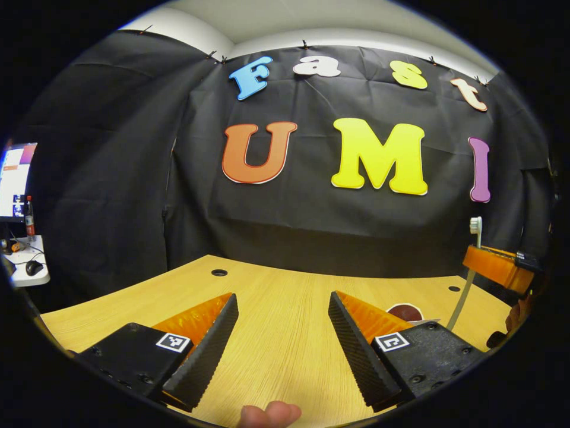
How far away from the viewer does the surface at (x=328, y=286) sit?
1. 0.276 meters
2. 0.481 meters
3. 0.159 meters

2.

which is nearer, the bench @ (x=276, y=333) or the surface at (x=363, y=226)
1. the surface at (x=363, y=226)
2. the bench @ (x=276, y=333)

2.

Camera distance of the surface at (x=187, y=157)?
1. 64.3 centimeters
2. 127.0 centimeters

1.

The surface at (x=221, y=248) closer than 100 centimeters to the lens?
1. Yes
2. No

1.

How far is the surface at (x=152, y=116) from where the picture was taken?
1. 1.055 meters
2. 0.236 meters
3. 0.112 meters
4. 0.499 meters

4.

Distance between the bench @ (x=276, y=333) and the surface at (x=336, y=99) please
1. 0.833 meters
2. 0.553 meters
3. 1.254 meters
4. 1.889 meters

1.

